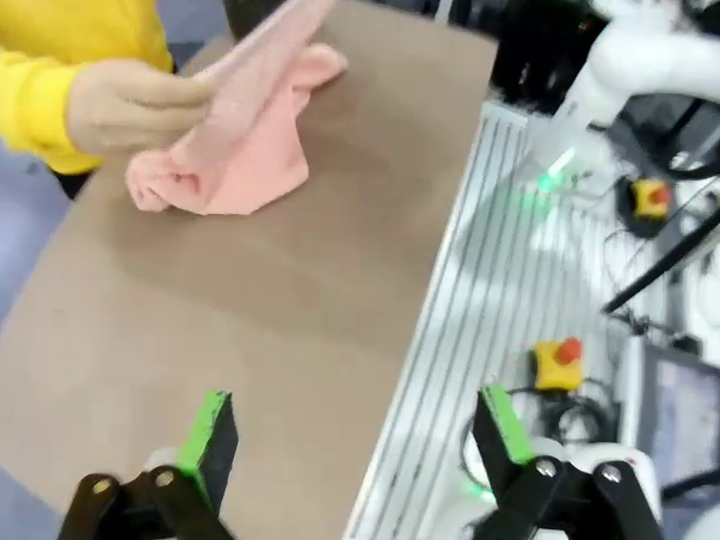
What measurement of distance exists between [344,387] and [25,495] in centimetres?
153.2

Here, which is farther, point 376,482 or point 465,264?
point 465,264

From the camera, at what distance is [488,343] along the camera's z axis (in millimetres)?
732

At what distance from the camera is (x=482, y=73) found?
33.50 inches

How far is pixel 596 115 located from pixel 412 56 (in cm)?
40.2

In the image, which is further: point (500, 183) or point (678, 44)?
point (500, 183)

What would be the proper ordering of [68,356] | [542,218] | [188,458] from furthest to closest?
1. [542,218]
2. [68,356]
3. [188,458]

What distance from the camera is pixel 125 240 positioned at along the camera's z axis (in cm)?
60.3

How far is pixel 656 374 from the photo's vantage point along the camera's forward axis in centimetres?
66.4

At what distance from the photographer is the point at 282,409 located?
52.3 centimetres

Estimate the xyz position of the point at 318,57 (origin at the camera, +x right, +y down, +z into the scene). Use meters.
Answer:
(-0.073, -0.375, 0.704)

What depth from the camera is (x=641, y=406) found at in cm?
64.0

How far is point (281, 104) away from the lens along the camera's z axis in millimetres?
672

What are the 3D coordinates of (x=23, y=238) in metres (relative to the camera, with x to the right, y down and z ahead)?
(-1.495, -0.149, 1.514)

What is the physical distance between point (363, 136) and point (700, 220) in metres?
0.83

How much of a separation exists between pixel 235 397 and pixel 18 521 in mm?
1482

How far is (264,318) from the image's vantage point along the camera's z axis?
57.2 cm

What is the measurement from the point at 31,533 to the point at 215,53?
1.73 meters

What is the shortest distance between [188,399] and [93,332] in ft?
0.59

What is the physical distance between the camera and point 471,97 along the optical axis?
806 mm

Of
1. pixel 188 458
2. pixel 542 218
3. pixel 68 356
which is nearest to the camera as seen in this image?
pixel 188 458

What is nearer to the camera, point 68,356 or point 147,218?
point 68,356

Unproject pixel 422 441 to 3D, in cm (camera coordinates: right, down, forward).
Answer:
(9.9, 27.2, 65.0)
